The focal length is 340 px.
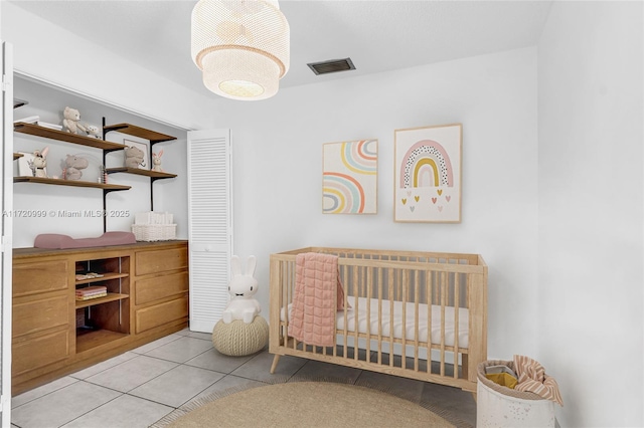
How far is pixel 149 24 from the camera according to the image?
2.22 meters

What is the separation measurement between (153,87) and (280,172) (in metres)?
1.34

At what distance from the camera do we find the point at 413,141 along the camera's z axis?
2.73 metres

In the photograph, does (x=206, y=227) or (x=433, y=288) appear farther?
(x=206, y=227)

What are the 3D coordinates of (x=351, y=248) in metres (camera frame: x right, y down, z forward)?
(0.26, 0.30, 2.92)

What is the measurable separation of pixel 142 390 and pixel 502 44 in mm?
3436

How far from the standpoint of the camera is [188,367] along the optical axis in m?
2.56

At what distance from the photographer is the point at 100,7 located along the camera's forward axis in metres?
2.05

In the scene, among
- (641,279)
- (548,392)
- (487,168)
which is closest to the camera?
(641,279)

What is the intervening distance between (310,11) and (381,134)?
1.15 meters

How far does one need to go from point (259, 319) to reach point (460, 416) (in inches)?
65.2

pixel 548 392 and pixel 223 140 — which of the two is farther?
pixel 223 140

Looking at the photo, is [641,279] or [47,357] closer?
[641,279]

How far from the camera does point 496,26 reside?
7.22 ft

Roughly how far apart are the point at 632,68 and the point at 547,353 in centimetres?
169

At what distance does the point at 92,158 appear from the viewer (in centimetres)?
325

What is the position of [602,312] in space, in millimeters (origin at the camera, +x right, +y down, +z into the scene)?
(1049, 371, 1260)

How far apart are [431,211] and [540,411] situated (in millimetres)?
1518

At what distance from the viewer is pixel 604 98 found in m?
1.27

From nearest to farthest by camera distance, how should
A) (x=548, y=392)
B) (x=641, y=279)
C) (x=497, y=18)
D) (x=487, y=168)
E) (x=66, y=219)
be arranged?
(x=641, y=279) < (x=548, y=392) < (x=497, y=18) < (x=487, y=168) < (x=66, y=219)

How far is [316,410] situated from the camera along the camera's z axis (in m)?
1.96

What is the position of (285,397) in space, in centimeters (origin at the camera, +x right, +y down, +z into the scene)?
(-23, 114, 210)

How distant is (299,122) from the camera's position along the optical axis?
318cm
